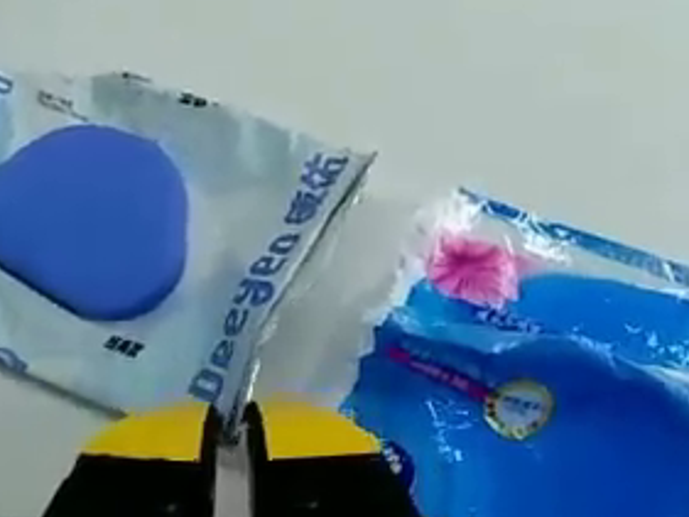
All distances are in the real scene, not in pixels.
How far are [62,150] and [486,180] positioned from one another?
168 mm

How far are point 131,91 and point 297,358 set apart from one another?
12.9cm

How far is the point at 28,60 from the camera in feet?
0.812

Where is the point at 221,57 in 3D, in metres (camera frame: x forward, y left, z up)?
(0.224, 0.055, 0.094)

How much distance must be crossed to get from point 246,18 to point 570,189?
174 millimetres

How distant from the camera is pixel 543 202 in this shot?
17.2 centimetres

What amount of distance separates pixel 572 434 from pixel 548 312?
0.042m

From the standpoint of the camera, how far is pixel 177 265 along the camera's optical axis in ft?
0.533

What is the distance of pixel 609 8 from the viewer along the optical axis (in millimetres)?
214

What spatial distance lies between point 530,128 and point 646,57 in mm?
80

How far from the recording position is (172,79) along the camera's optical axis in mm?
220

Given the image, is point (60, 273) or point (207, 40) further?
point (207, 40)

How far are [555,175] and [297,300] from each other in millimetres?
101

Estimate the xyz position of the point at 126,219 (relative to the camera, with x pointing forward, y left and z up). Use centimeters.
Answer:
(17.1, 7.6, 1.3)

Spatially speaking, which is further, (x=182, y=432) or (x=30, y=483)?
(x=30, y=483)

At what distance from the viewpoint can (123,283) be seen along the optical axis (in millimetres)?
161

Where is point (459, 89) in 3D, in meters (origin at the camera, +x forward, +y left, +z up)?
(0.199, -0.049, 0.066)

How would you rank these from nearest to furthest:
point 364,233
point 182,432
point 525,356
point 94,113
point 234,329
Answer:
1. point 182,432
2. point 525,356
3. point 234,329
4. point 364,233
5. point 94,113

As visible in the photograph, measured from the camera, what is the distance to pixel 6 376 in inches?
6.20

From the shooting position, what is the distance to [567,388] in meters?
0.123

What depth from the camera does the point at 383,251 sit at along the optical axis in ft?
0.558

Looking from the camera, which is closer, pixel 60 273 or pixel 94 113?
pixel 60 273

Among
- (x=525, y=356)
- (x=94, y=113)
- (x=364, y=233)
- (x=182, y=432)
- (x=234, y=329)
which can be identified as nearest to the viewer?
(x=182, y=432)
